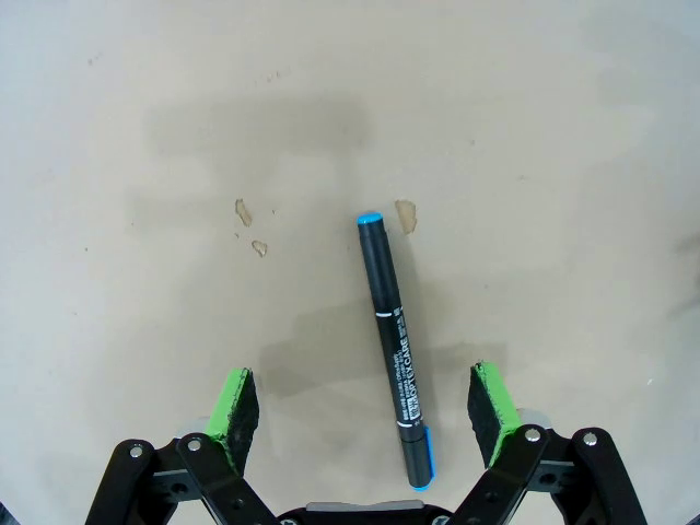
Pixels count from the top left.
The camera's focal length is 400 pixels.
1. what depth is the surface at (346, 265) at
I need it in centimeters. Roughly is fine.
14 centimeters
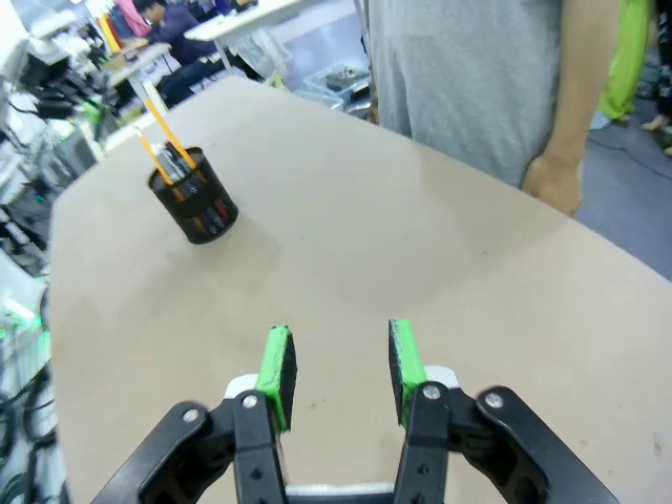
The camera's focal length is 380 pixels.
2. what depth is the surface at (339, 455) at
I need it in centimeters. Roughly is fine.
26 centimeters
